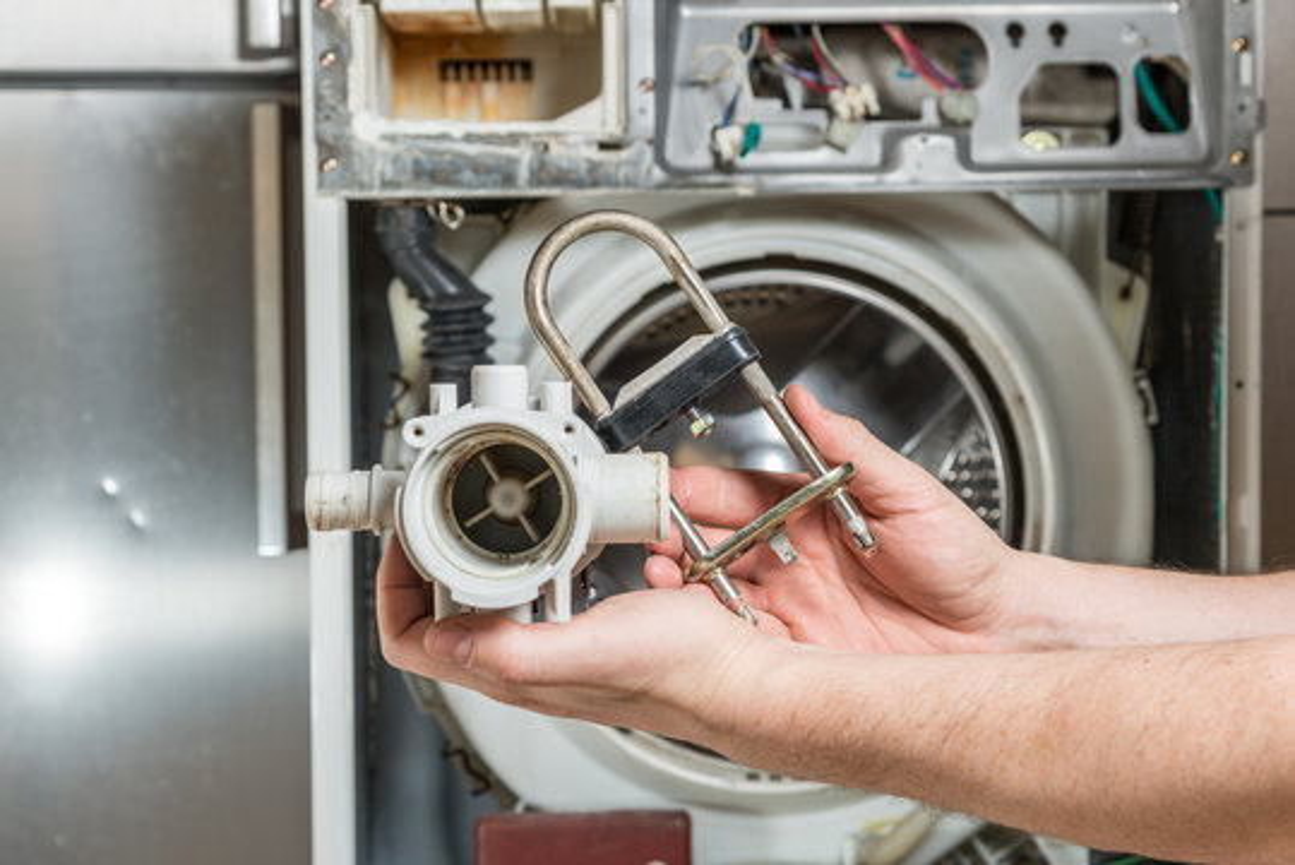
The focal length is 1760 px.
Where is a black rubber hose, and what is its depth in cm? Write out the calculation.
Position in the image: (438, 296)
Edge pixels: (397, 207), (469, 392)
Size in pixels = √((469 − 397)² + (392 − 207)²) = 199 px
True size ≈ 12.4 cm
Distance from the camera = focal length × true size ÷ size in pixels = 1760 × 12.4 ÷ 199 = 109.7 cm
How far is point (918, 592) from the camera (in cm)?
100.5
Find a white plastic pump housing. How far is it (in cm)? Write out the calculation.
Position in the image: (503, 496)
Edge pixels: (306, 496), (666, 496)
Size in pixels = 666 − 306 = 360 px
True size ≈ 16.4 cm
Distance from the camera = focal length × true size ÷ size in pixels = 1760 × 16.4 ÷ 360 = 80.2 cm
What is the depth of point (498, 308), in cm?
112.7
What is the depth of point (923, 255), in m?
1.119
